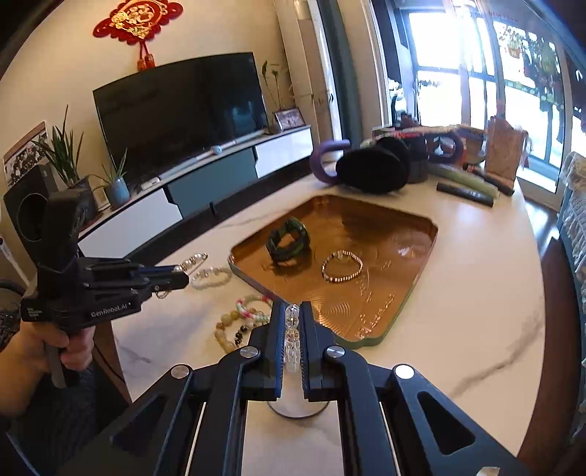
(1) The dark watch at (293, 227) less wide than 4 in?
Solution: Yes
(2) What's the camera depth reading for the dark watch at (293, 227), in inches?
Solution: ~13.0 in
